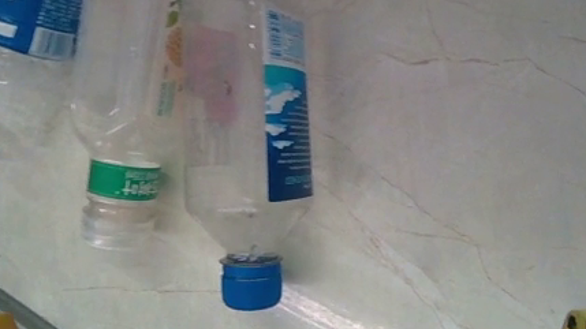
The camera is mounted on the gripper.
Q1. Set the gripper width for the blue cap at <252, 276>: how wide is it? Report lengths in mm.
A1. Approximately 29 millimetres.

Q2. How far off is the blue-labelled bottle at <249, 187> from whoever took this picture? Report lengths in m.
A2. Approximately 0.241 metres.

